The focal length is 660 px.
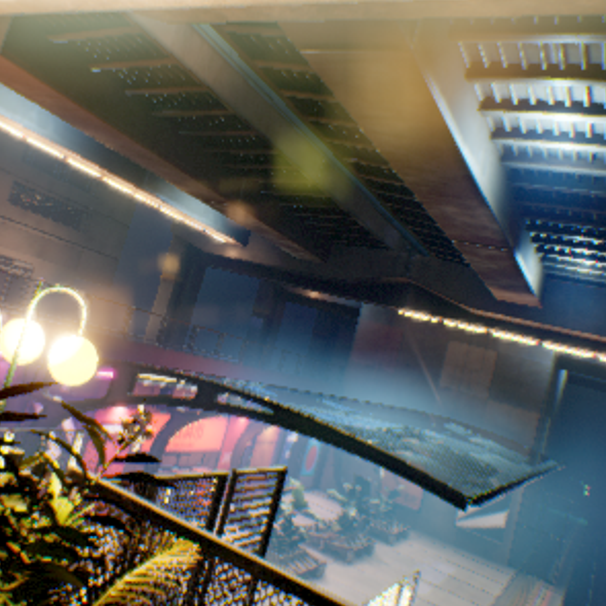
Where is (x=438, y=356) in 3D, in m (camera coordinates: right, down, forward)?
(8.47, 3.21, 45.81)

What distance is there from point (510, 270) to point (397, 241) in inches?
446

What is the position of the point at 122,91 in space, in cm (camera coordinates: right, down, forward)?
(-599, -702, 2043)

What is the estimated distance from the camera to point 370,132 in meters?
15.5

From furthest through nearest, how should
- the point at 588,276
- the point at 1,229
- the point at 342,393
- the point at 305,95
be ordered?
1. the point at 342,393
2. the point at 1,229
3. the point at 588,276
4. the point at 305,95

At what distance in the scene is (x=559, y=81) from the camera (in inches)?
540

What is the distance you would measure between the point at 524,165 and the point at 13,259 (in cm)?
3651

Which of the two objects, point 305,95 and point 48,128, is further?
point 48,128

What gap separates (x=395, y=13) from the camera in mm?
8461

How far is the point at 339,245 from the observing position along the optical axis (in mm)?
38498

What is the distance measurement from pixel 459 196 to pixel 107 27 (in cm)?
1068

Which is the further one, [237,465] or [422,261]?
[422,261]

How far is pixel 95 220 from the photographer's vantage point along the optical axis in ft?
165

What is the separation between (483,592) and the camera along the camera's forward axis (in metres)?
34.7

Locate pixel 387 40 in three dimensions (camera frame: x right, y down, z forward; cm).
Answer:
(134, -442, 1092)

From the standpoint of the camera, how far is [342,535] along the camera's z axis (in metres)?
32.7

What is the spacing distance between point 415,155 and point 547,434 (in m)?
41.4

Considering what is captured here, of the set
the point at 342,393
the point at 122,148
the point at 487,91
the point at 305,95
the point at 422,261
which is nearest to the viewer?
the point at 487,91

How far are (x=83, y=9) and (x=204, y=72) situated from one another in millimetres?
10175

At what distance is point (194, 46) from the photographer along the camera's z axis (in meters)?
17.9

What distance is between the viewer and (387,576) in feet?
105

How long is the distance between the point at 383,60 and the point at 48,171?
131 ft
